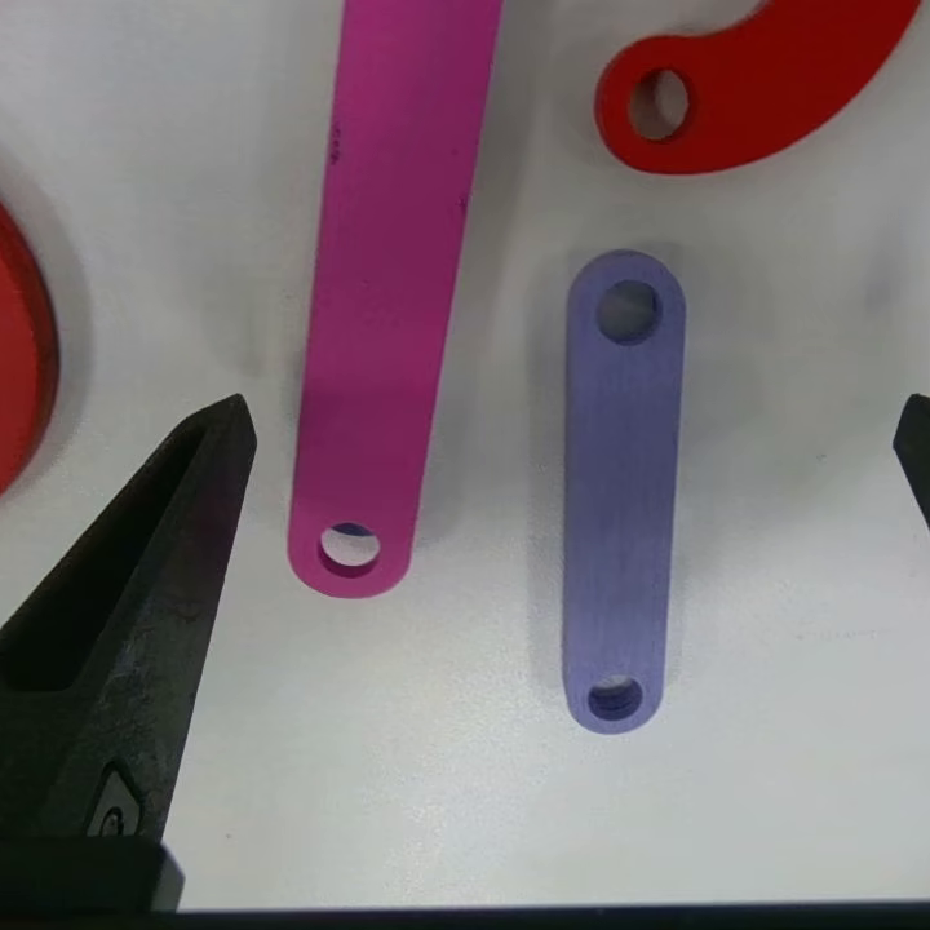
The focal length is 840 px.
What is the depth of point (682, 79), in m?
0.119
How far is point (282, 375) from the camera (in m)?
0.132
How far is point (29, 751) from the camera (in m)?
0.067
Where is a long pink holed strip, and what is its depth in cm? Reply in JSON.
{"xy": [415, 49], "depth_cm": 10.6}
